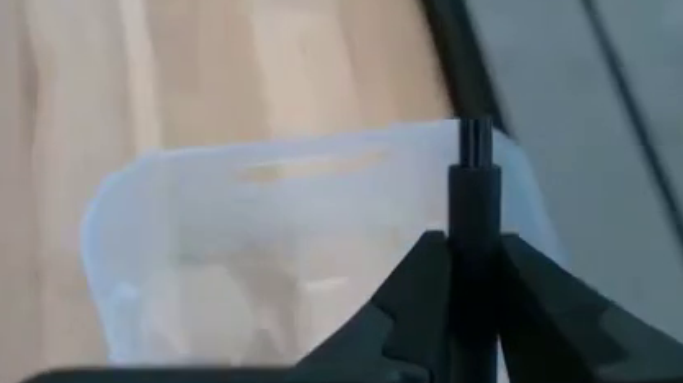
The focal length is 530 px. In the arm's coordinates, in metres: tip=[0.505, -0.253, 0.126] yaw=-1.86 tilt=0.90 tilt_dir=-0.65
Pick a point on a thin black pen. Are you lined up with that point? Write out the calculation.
Thin black pen: pixel (474, 218)
Spot straight below the gripper: (463, 267)
Error right in the picture ~ -0.007 m, after correcting for the viewing angle (in raw pixels, the point is right of the landing spot)
Error up in the picture ~ 0.003 m
Picture right, in the arm's axes = (cos(yaw), sin(yaw)) = (cos(-1.86), sin(-1.86)) = (-0.285, -0.958)
Picture up, in the arm's axes = (-sin(yaw), cos(yaw)) = (0.958, -0.285)
Move = error right * picture right + error up * picture up = -0.007 * (-0.285, -0.958) + 0.003 * (0.958, -0.285) = (0.005, 0.006) m
Goal = tip + move = (0.505, -0.253) + (0.005, 0.006) = (0.510, -0.247) m
Distance to move = sqrt(0.005**2 + 0.006**2) = 0.008 m
Lined up (within 0.02 m)? 0.008 < 0.02, so yes
